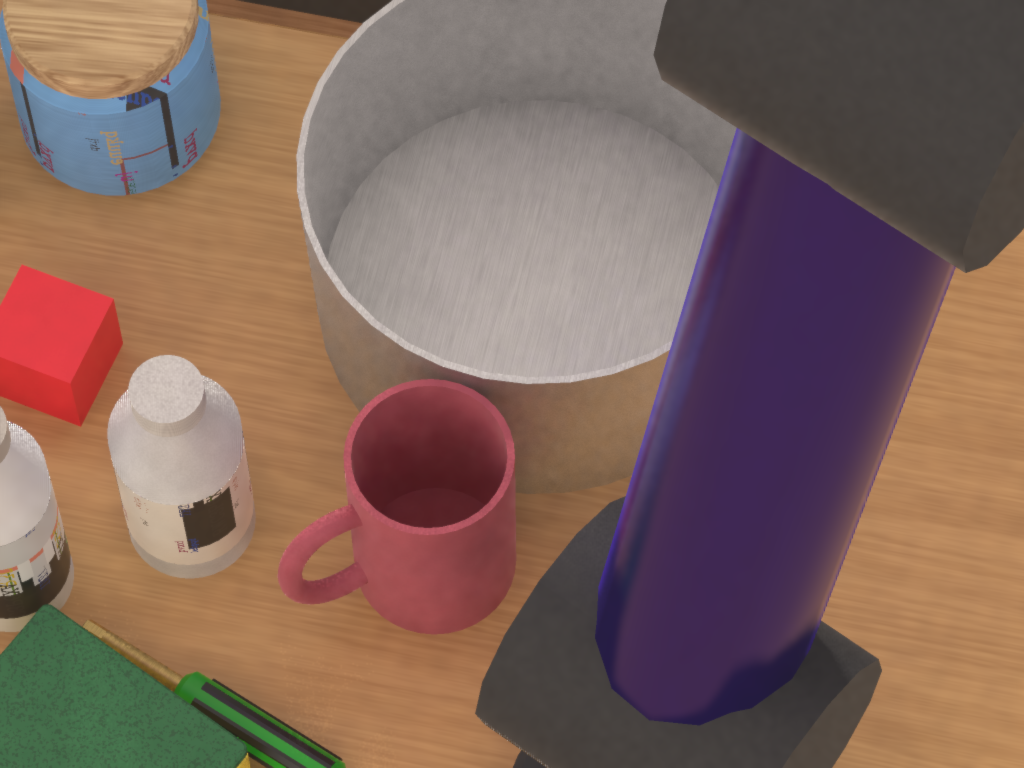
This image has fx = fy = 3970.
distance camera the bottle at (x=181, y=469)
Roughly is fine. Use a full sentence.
The bottle at (x=181, y=469) has a depth from the camera of 5 ft.
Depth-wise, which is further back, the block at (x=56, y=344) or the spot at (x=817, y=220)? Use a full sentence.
Between the spot at (x=817, y=220) and the block at (x=56, y=344), the one that lies farther from the camera is the block at (x=56, y=344).
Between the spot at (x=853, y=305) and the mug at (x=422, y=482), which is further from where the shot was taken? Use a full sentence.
Comparing the spot at (x=853, y=305) and the mug at (x=422, y=482), the more distant object is the mug at (x=422, y=482).
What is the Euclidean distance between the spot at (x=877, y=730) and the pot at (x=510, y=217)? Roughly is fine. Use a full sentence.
Between the spot at (x=877, y=730) and the pot at (x=510, y=217), the distance is 1 ft.
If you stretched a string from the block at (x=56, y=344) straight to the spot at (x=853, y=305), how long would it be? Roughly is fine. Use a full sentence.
The distance from the block at (x=56, y=344) to the spot at (x=853, y=305) is 2 ft.
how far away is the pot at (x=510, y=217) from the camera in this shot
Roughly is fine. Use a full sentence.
The camera sees the pot at (x=510, y=217) at a depth of 6 ft.
